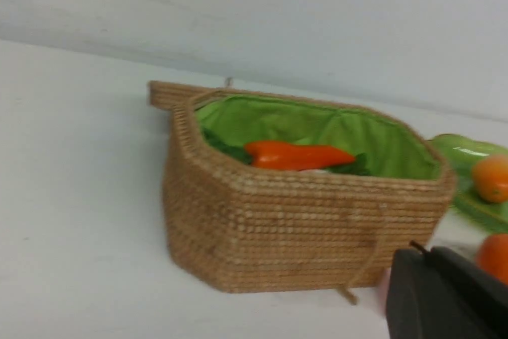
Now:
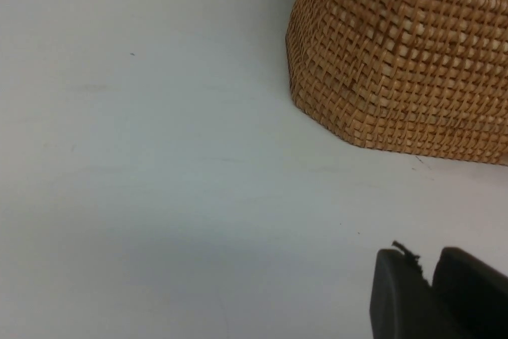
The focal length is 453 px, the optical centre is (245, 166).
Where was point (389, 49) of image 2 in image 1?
[231, 226]
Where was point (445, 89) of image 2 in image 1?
[279, 247]
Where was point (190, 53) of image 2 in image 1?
[83, 227]
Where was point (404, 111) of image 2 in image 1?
[255, 265]
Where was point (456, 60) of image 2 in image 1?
[281, 228]
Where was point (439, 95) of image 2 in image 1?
[277, 251]
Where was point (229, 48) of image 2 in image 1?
[118, 215]
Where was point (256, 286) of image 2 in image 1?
out of view
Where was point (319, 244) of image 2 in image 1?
out of view
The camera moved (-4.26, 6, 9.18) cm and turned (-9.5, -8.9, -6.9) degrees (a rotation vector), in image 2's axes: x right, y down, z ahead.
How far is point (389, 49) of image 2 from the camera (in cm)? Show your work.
In image 1: (231, 226)
Lens distortion: small
Corrected for the turn = (231, 226) rotated by (9.5, 8.9, 6.9) degrees = (299, 153)
Disparity in y = 153 − 49 = 104 px
Pixels from centre = 153 − 166 = -13 px
Depth = (focal length × move down − pixels from centre × move ahead) ÷ disparity = (453 × 6 − (-13) × 9.18) ÷ 104 = (2718 − (-119.34)) ÷ 104 = 2837.34 ÷ 104 = 27.3 cm
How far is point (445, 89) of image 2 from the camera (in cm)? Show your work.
In image 1: (279, 247)
Lens distortion: small
Corrected for the turn = (279, 247) rotated by (9.5, 8.9, 6.9) degrees = (344, 180)
Disparity in x = 344 − 445 = -101 px
Pixels from centre = 344 − 245 = 99 px
Depth = (focal length × move right − pixels from centre × move ahead) ÷ disparity = (453 × (-4.26) − 99 × 9.18) ÷ (-101) = (-1929.78 − 908.82) ÷ (-101) = -2838.6 ÷ (-101) = 28.1 cm
